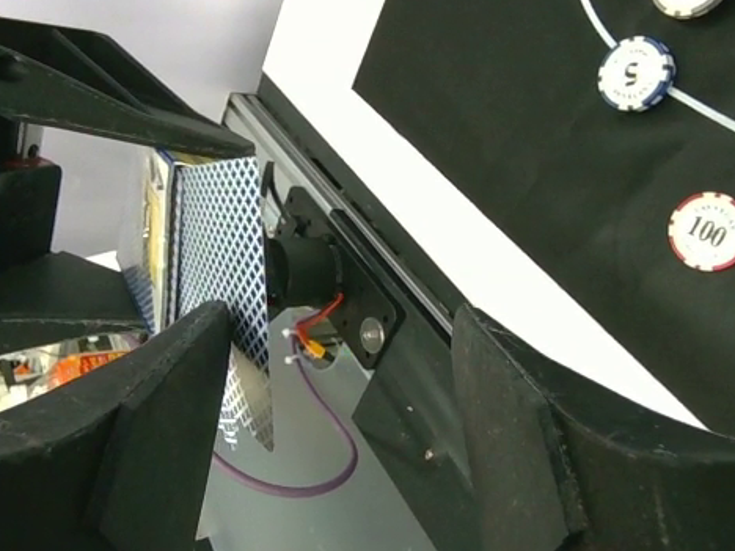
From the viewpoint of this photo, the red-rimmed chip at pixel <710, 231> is 31.1 centimeters away.
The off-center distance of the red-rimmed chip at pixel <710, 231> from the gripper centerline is 18.4 centimeters right.
